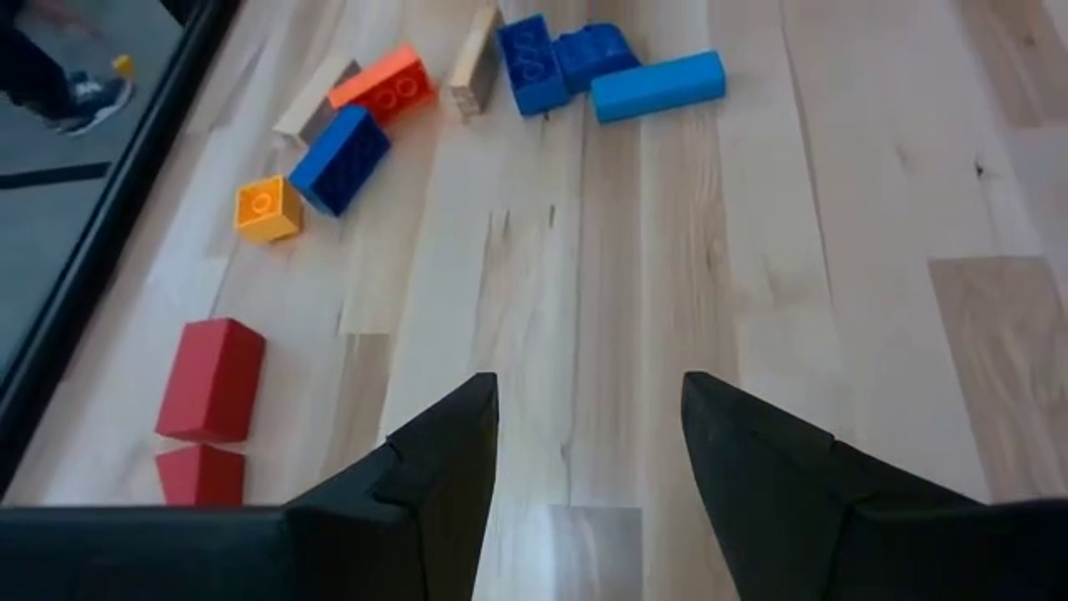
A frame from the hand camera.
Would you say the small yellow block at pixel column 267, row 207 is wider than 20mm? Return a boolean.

True

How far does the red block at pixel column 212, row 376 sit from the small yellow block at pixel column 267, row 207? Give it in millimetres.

113mm.

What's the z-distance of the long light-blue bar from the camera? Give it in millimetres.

314mm.

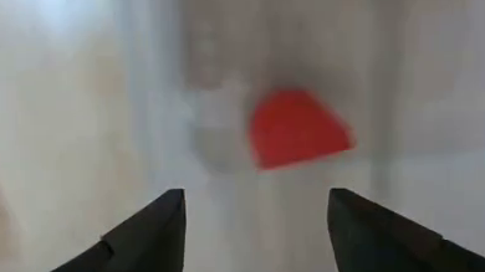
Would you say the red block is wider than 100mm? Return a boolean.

False

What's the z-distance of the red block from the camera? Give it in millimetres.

189mm.

